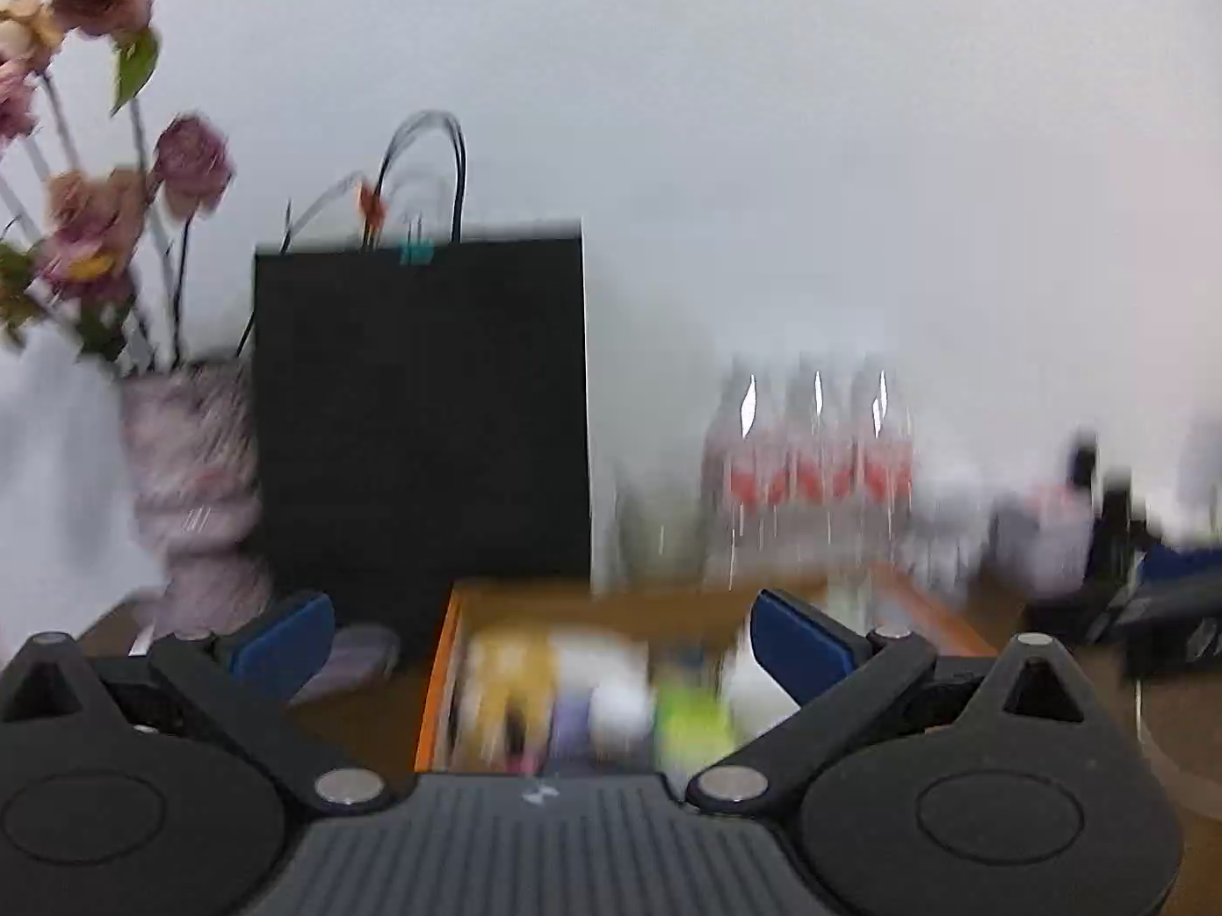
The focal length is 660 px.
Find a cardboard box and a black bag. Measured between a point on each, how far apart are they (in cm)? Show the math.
Cardboard box: pixel (705, 615), depth ≈ 46.8 cm
Black bag: pixel (416, 385), depth ≈ 46.1 cm
Gap in the image plane ≈ 27.0 cm
Depth gap = 46.8 − 46.1 = 0.7 cm
Total distance = √(gap in the image plane² + depth gap²) = √(27.0² + 0.7²) = 27.0 cm
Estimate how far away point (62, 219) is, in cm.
32.8
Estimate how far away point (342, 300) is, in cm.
45.3
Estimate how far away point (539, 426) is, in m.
0.461
